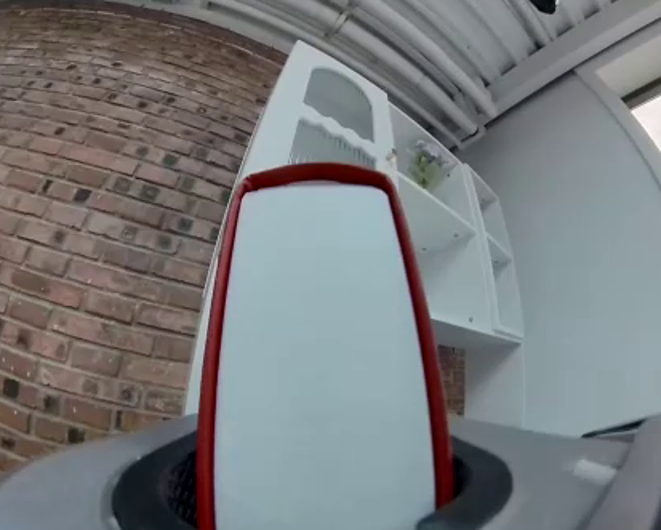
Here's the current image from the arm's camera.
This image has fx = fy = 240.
What's the range from the camera to the spot at pixel (380, 341)? [cm] Round it. Leave out the unit. Answer: 6
From where this photo was taken, how far away is the spot at pixel (298, 245)? [cm] Round it. Leave out the unit. Answer: 8
Looking at this photo, what's the depth of the spot at pixel (215, 308)? [cm] Round it. Leave out the unit. Answer: 7
